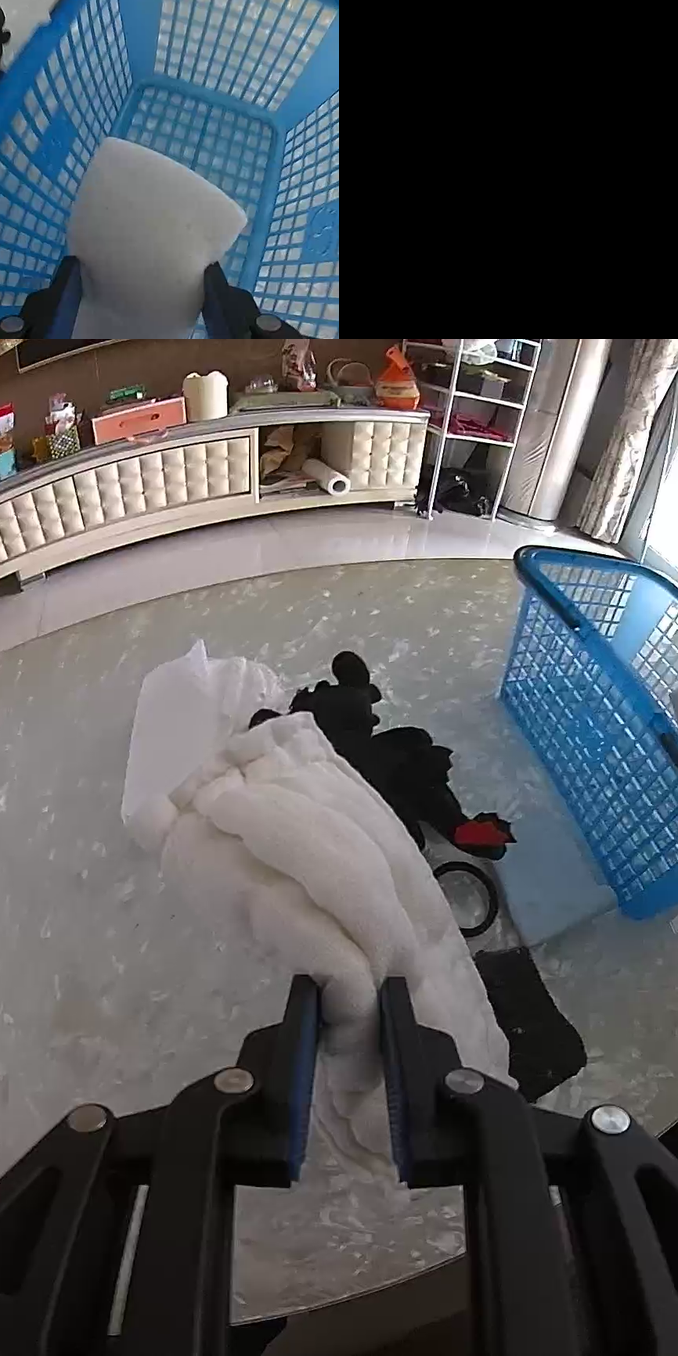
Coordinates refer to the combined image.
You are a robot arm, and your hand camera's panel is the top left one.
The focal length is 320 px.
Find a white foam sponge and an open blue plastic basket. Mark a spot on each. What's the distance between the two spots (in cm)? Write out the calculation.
White foam sponge: pixel (148, 231), depth ≈ 10.5 cm
Open blue plastic basket: pixel (240, 45), depth ≈ 20.4 cm
Difference in the image plane ≈ 13.1 cm
Depth difference = 20.4 - 10.5 = 9.9 cm
Straight-line distance = sqrt(difference in the image plane^2 + depth difference^2) = sqrt(13.1^2 + 9.9^2) = 16.4 cm
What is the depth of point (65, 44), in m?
0.14
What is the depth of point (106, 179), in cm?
11.1
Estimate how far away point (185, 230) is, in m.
0.10
